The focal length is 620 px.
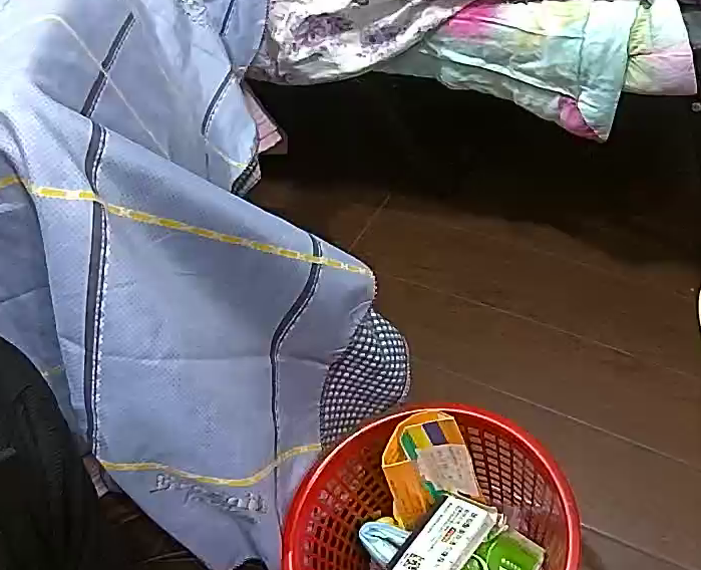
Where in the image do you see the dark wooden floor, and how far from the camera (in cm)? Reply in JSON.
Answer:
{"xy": [671, 351], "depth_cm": 59.3}

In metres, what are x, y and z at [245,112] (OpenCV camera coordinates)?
(-0.117, -0.186, 0.643)

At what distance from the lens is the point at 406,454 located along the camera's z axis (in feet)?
1.424

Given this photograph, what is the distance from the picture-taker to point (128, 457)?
33.8 centimetres

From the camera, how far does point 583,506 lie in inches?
20.79

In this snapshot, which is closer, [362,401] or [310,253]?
[310,253]

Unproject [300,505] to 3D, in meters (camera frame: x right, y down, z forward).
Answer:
(-0.039, 0.155, 0.424)

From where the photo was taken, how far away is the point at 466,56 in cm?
57.7

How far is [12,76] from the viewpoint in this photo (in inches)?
11.00

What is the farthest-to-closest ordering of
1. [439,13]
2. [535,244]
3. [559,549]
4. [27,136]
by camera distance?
[535,244] > [439,13] > [559,549] > [27,136]

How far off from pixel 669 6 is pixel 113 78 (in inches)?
17.40

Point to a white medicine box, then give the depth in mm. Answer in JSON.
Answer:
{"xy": [433, 559], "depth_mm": 407}

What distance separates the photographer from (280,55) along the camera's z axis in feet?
2.216

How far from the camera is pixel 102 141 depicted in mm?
300

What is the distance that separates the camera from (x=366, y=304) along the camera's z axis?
0.446m

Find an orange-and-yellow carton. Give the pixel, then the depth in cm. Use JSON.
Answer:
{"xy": [422, 463], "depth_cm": 44.1}

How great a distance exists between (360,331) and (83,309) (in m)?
0.224

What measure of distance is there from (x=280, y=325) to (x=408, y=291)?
0.355 meters

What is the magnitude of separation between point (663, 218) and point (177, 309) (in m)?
0.616

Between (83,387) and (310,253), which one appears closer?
(83,387)
